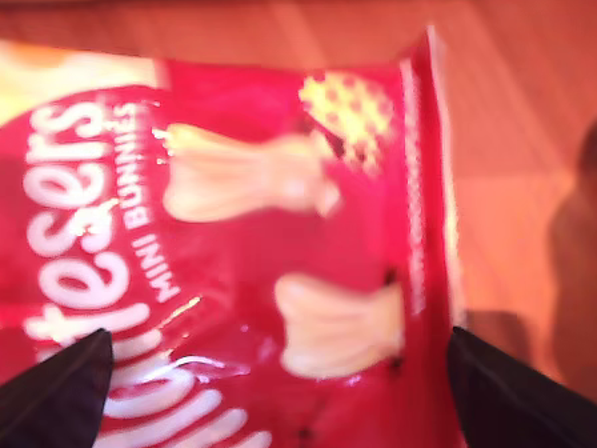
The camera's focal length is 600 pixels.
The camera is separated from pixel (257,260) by 12.7 cm.
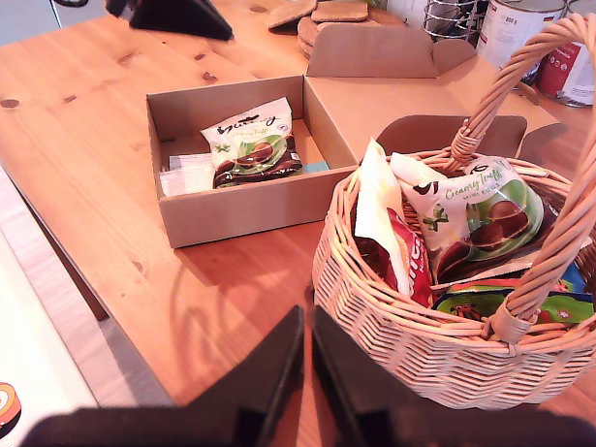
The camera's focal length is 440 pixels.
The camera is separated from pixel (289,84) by 56.9 cm.
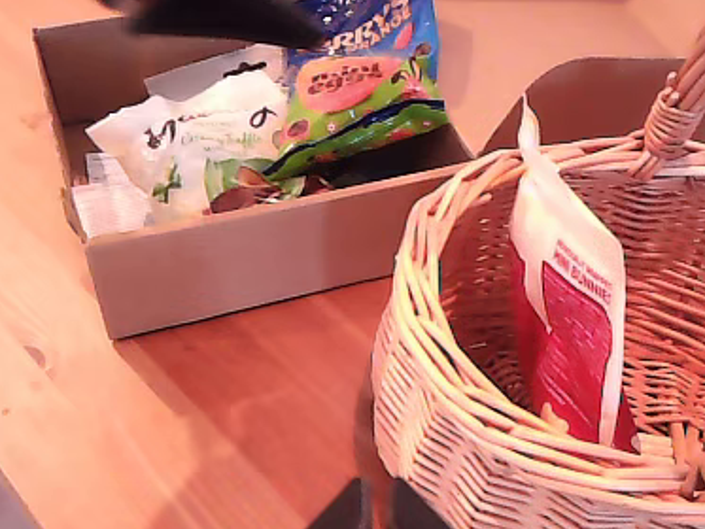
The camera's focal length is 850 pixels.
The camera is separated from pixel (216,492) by 37.6 cm.
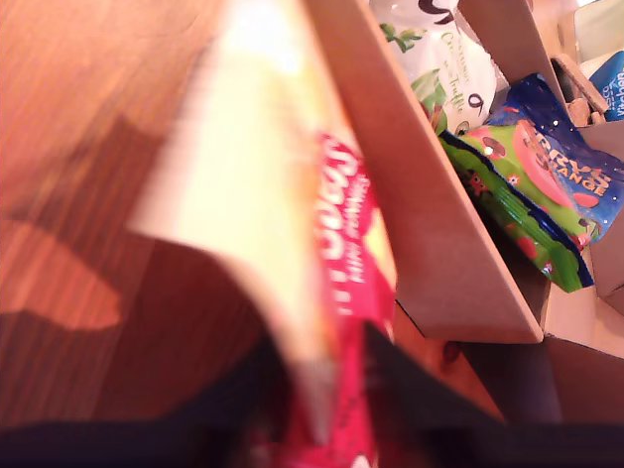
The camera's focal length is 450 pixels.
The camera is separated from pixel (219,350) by 16.9 cm.
